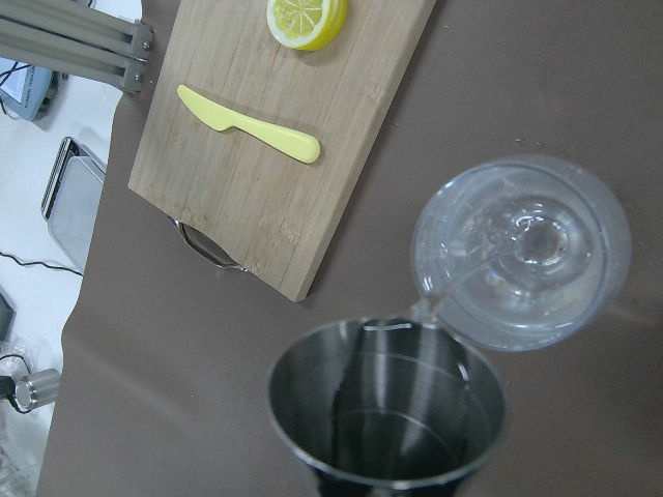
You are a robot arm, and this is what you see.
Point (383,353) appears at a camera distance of 0.19 meters.
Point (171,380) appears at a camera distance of 0.53 meters.
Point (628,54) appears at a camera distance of 0.30 meters.
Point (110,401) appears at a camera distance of 0.59 meters.
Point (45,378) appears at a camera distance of 0.80 meters.
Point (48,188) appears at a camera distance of 0.76 meters.
